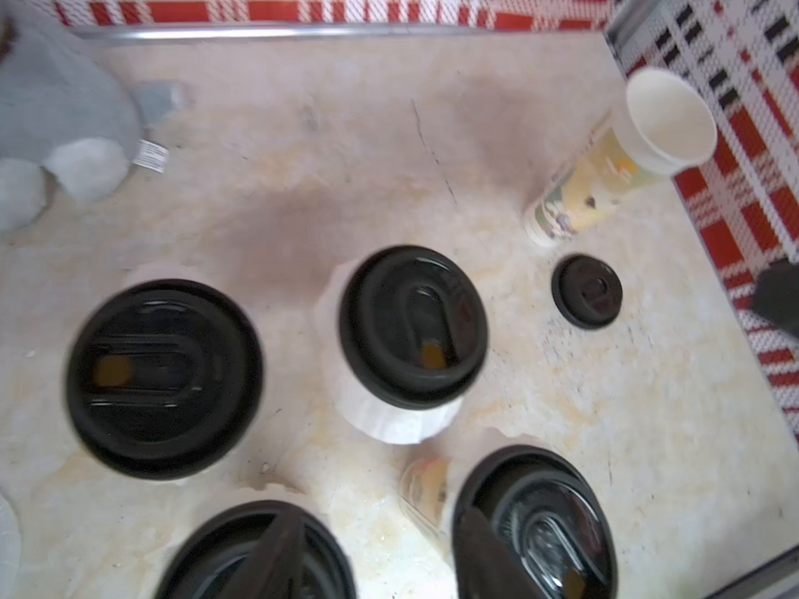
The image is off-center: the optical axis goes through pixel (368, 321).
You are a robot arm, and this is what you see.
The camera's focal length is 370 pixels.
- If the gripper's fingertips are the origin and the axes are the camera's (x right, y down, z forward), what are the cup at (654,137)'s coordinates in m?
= (0.241, -0.200, 0.222)
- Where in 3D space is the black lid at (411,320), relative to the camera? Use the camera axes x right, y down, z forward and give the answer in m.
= (0.019, -0.001, 0.194)
